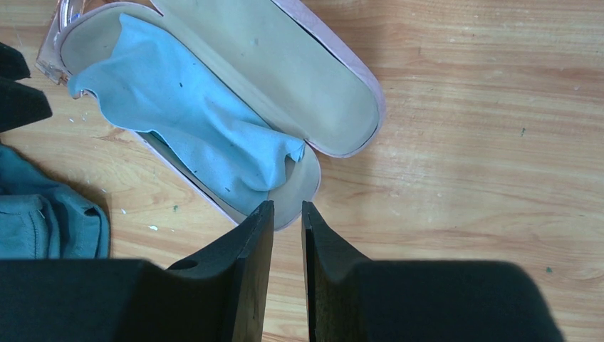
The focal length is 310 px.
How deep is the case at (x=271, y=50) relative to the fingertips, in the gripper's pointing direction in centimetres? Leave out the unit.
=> 7.6
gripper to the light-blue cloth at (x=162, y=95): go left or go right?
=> left
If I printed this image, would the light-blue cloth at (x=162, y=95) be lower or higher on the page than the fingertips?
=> higher
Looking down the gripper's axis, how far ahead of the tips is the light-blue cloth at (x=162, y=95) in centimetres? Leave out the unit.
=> 6.1
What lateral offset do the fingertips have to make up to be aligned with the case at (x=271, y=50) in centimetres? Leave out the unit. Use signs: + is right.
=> -0.9
